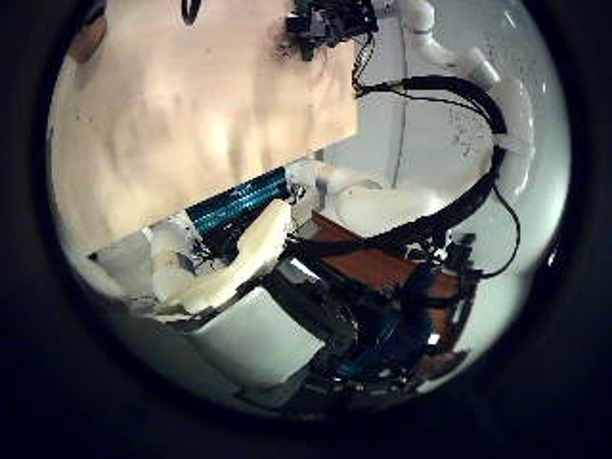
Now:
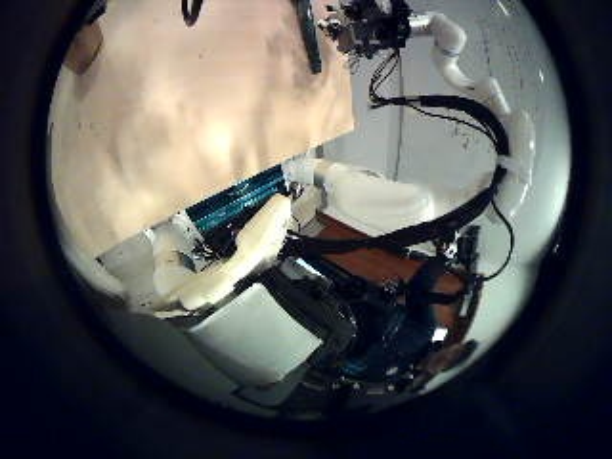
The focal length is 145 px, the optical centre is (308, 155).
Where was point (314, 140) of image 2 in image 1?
[315, 142]
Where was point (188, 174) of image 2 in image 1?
[189, 174]
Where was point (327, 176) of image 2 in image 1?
[330, 180]
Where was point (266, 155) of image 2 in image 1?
[267, 156]
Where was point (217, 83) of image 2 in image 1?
[221, 81]
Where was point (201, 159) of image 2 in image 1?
[203, 159]
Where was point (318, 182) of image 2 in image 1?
[320, 185]
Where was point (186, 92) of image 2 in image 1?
[189, 89]
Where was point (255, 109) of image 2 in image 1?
[259, 110]
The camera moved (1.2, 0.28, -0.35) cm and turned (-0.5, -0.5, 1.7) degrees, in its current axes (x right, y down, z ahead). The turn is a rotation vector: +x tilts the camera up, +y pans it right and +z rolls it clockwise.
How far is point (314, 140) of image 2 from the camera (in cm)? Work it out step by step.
In image 1: (315, 142)
Lens distortion: small
Corrected for the turn = (315, 142) rotated by (0.5, 0.5, -1.7) degrees = (316, 140)
Shift in x = 316 - 314 = 2 px, too small to triangulate
Estimated depth ≈ 52.9 cm
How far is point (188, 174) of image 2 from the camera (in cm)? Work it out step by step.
In image 1: (189, 174)
Lens distortion: too large to triangulate
Estimated depth ≈ 25.2 cm
